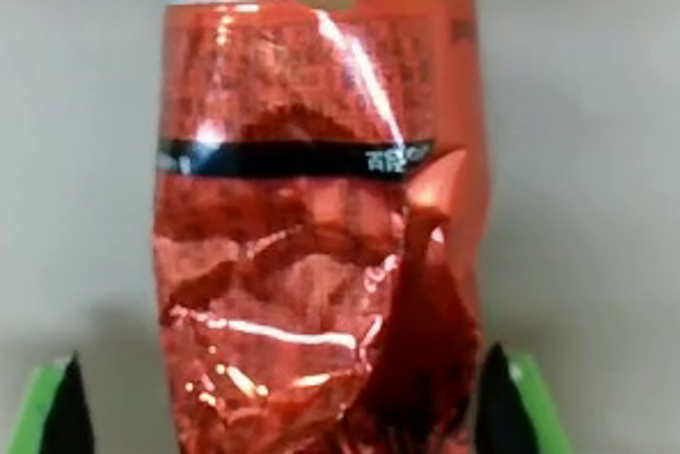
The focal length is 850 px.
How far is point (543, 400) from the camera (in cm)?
12.3
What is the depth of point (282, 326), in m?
0.13
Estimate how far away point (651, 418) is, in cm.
15.9
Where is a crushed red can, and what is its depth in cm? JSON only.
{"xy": [323, 163], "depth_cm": 12.0}
